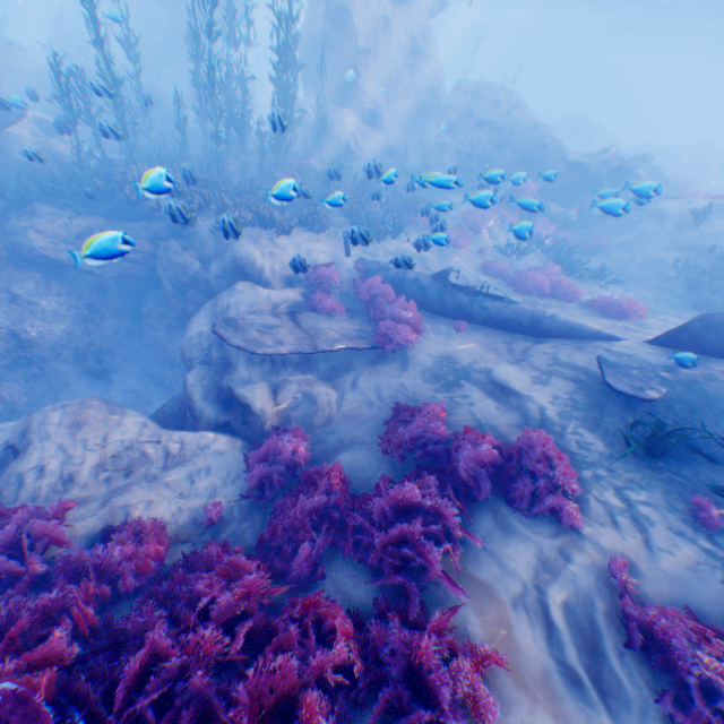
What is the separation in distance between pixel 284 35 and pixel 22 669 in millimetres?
17346

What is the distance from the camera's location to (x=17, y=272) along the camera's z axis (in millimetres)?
11312

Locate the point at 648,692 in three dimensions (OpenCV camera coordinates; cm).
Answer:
(279, 322, 352)

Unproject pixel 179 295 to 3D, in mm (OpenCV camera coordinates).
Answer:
(-6044, -2189, 11977)

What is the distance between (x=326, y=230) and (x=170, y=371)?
8110 mm

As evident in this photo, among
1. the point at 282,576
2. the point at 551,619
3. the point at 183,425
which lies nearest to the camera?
the point at 551,619

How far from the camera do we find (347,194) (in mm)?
16641

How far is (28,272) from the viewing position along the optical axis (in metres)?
11.5

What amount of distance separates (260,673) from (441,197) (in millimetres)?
19867

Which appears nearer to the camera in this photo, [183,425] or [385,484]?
[385,484]

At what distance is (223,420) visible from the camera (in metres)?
8.09

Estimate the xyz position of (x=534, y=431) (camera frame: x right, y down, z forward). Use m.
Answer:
(2.55, 1.03, 5.35)

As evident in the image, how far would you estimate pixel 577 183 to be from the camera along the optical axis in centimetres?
1866

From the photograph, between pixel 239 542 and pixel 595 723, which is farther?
pixel 239 542

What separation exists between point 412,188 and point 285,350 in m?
7.62

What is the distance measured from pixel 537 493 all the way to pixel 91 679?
534 cm

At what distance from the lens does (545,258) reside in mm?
16453

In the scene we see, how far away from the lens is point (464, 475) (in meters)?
5.15

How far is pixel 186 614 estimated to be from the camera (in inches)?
144

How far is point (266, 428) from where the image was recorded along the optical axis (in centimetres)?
756

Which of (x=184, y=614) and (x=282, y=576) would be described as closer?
(x=184, y=614)

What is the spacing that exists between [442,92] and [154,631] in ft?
95.3

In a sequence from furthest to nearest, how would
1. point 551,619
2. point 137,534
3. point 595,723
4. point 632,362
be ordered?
1. point 632,362
2. point 137,534
3. point 551,619
4. point 595,723
